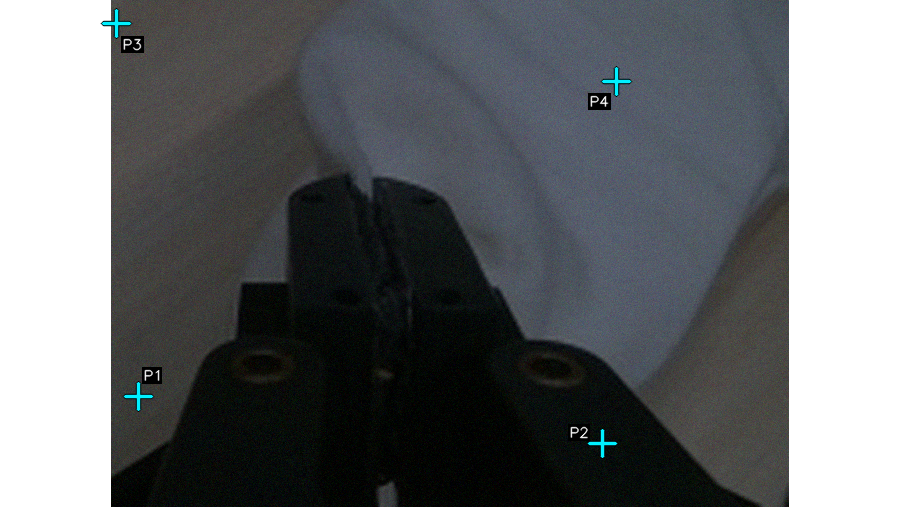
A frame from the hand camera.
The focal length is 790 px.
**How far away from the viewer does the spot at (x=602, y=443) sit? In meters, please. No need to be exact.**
0.06

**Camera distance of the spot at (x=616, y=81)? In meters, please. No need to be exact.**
0.17

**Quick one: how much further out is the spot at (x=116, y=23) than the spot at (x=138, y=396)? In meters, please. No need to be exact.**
0.03

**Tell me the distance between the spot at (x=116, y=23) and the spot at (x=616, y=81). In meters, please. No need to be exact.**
0.11

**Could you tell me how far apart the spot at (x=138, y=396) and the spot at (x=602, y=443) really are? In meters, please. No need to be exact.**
0.10

